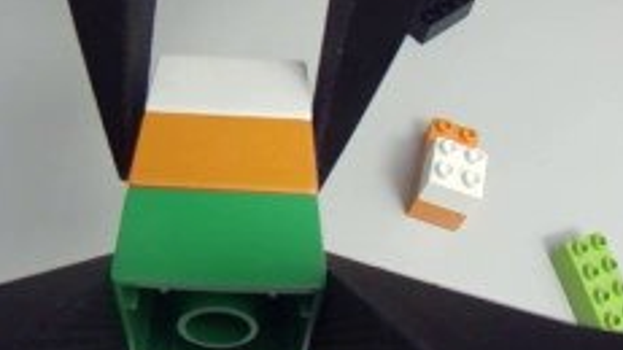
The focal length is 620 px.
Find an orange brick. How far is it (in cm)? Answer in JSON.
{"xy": [217, 152], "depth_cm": 10.7}
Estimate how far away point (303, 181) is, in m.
0.102
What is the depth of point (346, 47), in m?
0.111
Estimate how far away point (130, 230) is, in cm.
9.3
